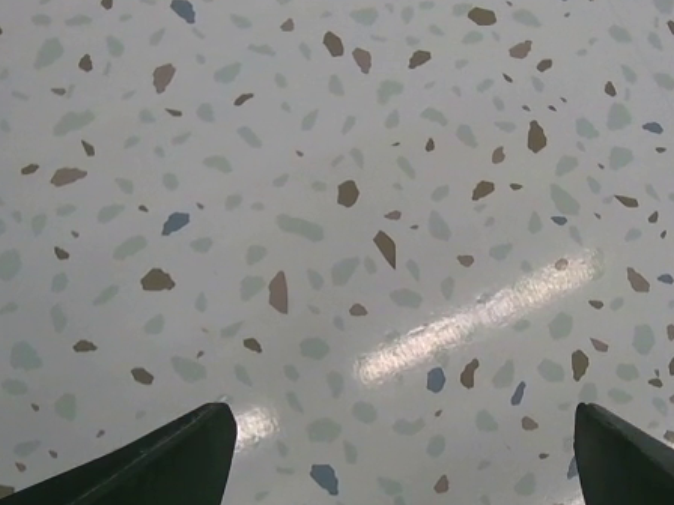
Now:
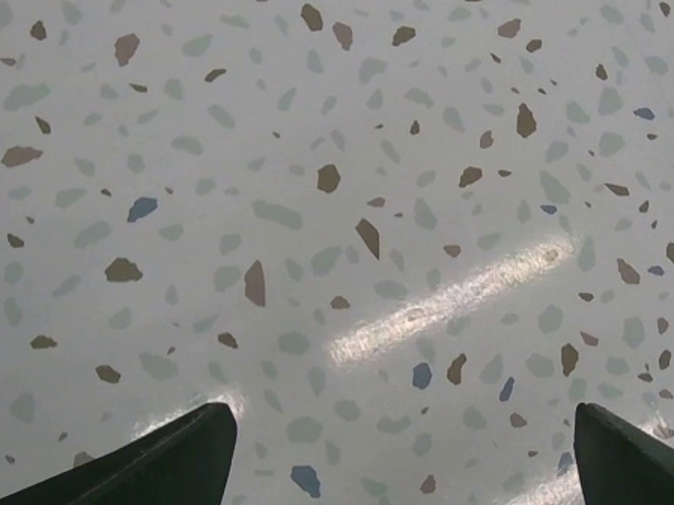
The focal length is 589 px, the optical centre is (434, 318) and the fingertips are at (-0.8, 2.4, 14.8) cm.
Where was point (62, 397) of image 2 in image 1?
[100, 397]
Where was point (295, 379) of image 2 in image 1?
[315, 382]
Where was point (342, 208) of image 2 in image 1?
[360, 221]
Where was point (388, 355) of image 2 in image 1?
[404, 360]
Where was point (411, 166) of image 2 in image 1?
[426, 180]
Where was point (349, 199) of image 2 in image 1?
[367, 212]
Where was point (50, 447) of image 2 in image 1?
[89, 443]
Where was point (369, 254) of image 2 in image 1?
[386, 264]
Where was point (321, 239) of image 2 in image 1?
[340, 250]
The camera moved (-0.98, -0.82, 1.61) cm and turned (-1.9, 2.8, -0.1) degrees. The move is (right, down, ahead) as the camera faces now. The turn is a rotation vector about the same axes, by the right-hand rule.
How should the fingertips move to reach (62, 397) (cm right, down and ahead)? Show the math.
In image 1: (100, 397)
Lens distortion: small
With the camera's turn undone = (100, 397) rotated by (1.9, -2.8, 0.1) degrees = (62, 379)
Shift in y = 379 - 397 = -18 px
Pixels from centre = 379 - 318 = 61 px
Depth = (focal length * move down - pixels from centre * move ahead) / shift = (589 * (-0.82) - 61 * 1.61) / (-18) = (-482.98 - 98.21) / (-18) = -581.19 / (-18) = 32.3 cm
Right of the camera: about -20.7 cm
Down from the camera: about 4.4 cm
From the fingertips = (right, down, depth) - fingertips = (-20.7, 4.4, 32.3) - (-0.8, 2.4, 14.8) = (-19.9, 2.0, 17.5) cm
Would the fingertips close on that exact spot? no
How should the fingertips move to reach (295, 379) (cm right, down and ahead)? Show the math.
In image 1: (315, 382)
Lens distortion: small
With the camera's turn undone = (315, 382) rotated by (1.9, -2.8, 0.1) degrees = (285, 363)
Shift in y = 363 - 379 = -16 px
Pixels from centre = 363 - 318 = 45 px
Depth = (focal length * move down - pixels from centre * move ahead) / shift = (589 * (-0.82) - 45 * 1.61) / (-16) = (-482.98 - 72.45) / (-16) = -555.43 / (-16) = 34.7 cm
Right of the camera = (x - centre x) * depth / focal length = (295 - 434) * 34.7 / 589 = -8.2 cm
Down from the camera = (y - centre y) * depth / focal length = (379 - 318) * 34.7 / 589 = 3.6 cm
From the fingertips = (right, down, depth) - fingertips = (-8.2, 3.6, 34.7) - (-0.8, 2.4, 14.8) = (-7.4, 1.2, 19.9) cm
Would the fingertips close on that exact spot? no
